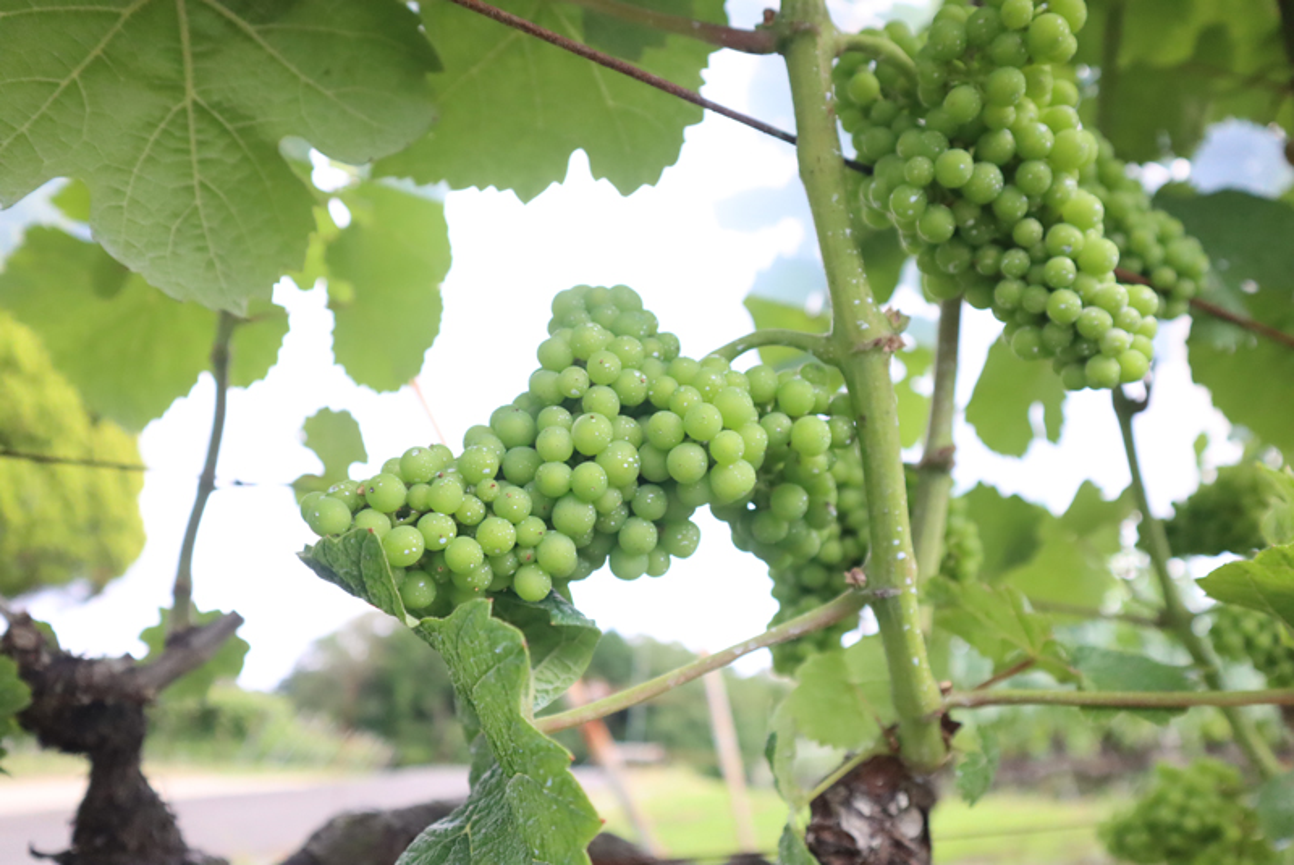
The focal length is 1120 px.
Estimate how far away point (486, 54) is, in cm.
36.7
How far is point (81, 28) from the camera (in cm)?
29.9
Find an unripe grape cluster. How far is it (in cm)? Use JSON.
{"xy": [1145, 233], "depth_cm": 34.5}
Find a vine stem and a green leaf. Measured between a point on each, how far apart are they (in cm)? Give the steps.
Vine stem: at (1178, 605), depth ≈ 42.9 cm
Green leaf: at (387, 283), depth ≈ 49.3 cm
Gap in the image plane ≈ 34.3 cm
Depth gap = 49.3 - 42.9 = 6.4 cm
Total distance = sqrt(gap in the image plane^2 + depth gap^2) = sqrt(34.3^2 + 6.4^2) = 34.9 cm
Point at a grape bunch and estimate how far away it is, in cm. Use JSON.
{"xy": [568, 466], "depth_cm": 25.2}
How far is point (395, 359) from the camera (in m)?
0.494
